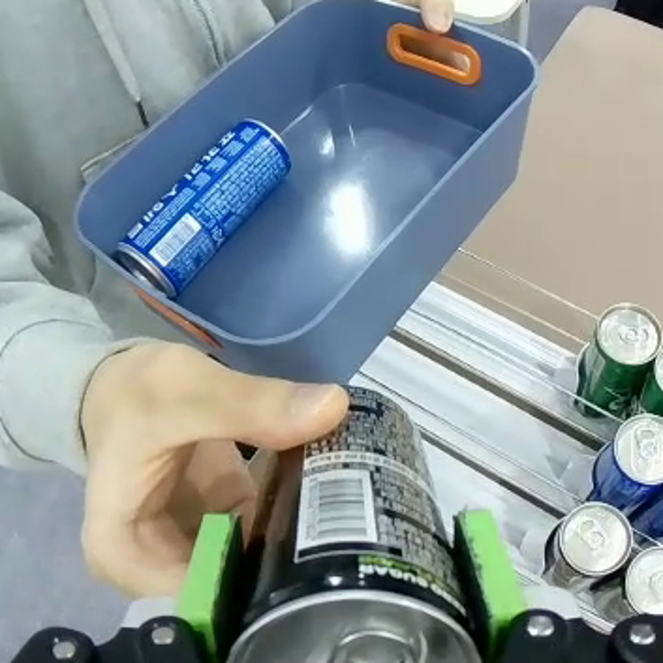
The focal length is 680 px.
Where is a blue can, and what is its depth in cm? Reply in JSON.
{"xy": [175, 237], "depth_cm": 42.9}
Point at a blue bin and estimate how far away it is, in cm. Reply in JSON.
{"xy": [397, 119], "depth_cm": 52.5}
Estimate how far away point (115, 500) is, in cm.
20.7
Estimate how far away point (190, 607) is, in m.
0.112
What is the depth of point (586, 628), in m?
0.105
